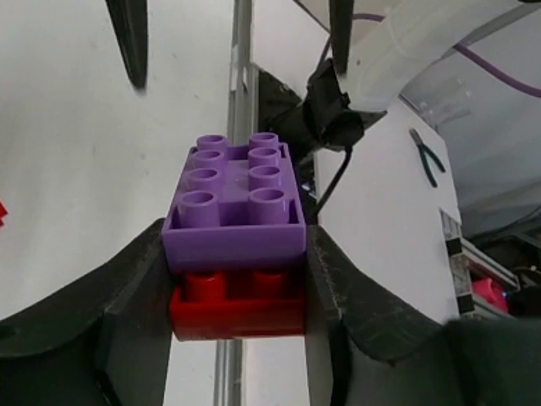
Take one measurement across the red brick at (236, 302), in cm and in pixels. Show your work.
Actual size ≈ 1.6 cm
Edge pixels: (236, 272), (238, 337)
Size in pixels = √((238 - 236)² + (337 - 272)²) = 65 px
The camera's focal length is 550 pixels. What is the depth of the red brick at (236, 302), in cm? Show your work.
Depth = focal length × actual size / size in pixels = 550 × 1.6 / 65 = 13.5 cm
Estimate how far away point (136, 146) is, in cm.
52.2
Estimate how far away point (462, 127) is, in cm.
126.3
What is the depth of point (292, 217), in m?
0.129
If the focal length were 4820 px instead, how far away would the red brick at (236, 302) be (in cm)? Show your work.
Depth = focal length × actual size / size in pixels = 4820 × 1.6 / 65 = 118.6 cm
